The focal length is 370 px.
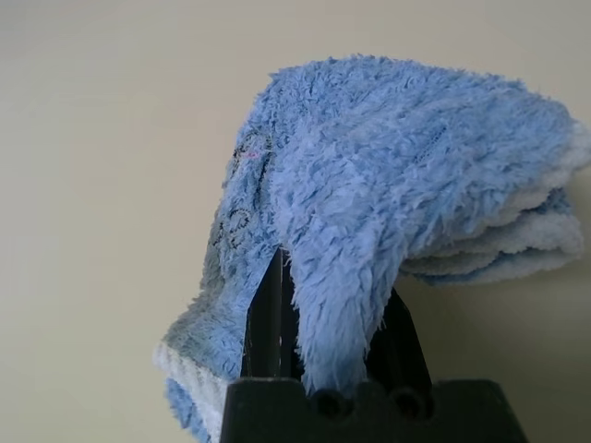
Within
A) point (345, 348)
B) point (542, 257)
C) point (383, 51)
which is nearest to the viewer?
point (345, 348)

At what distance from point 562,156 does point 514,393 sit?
0.290 ft

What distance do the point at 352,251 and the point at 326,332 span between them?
0.053 feet

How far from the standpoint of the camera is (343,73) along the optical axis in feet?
0.37

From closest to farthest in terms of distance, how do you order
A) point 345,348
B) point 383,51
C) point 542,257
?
point 345,348 → point 542,257 → point 383,51

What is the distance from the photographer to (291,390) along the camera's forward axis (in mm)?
60

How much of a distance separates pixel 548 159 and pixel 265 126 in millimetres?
76

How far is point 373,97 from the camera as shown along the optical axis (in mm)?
102

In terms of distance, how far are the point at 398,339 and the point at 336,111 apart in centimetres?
6.6

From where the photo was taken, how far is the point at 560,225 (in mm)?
84

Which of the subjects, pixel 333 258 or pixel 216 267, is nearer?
pixel 333 258

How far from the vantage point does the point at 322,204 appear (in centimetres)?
8.2

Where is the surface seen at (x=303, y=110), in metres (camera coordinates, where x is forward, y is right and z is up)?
(0.113, 0.004, 0.035)

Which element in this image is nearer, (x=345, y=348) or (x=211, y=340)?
(x=345, y=348)

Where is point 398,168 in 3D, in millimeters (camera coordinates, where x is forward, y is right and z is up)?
(79, 24, 12)

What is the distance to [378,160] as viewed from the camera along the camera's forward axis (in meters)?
0.08

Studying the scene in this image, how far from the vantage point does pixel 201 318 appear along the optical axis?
107 mm

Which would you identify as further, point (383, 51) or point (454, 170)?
point (383, 51)

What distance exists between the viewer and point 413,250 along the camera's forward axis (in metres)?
0.07

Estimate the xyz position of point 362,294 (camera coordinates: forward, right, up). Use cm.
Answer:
(6.9, 1.4, -1.4)

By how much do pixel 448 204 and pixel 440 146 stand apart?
0.57 inches

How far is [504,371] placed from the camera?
126mm
